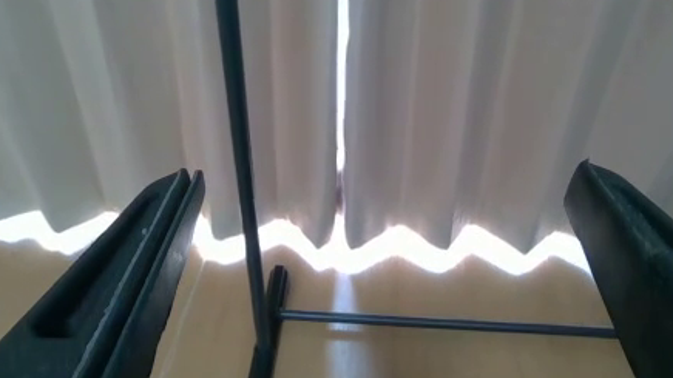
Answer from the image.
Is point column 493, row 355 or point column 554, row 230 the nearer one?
Point column 493, row 355.
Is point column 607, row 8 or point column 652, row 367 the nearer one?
Point column 652, row 367.
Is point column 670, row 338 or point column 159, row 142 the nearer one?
Point column 670, row 338.
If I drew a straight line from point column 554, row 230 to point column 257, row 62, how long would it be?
About 67.5 cm.
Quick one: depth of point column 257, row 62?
About 86.9 cm.
